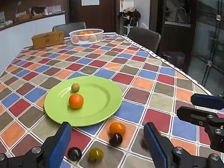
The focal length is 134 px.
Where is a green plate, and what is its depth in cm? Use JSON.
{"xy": [108, 113], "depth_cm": 30.7}
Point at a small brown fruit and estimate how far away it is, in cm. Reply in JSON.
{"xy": [75, 87], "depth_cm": 39.7}
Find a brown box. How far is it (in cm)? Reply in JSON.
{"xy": [47, 39], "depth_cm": 88.4}
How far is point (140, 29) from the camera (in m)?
0.875
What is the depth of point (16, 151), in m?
0.228
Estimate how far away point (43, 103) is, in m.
0.371
